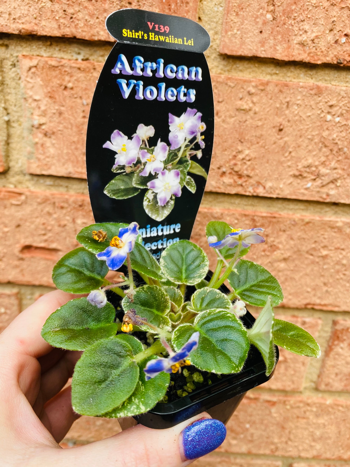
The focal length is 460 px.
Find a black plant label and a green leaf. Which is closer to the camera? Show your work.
Black plant label: pixel (151, 127), depth ≈ 21.0 cm
Green leaf: pixel (264, 335), depth ≈ 18.0 cm
Depths: 18.0 < 21.0
Answer: green leaf
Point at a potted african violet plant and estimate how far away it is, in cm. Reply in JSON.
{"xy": [168, 324], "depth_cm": 19.7}
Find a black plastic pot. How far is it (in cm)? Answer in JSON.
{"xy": [212, 394], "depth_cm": 18.2}
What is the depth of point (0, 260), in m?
0.282
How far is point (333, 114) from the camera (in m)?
0.250
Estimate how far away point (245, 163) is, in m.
0.261
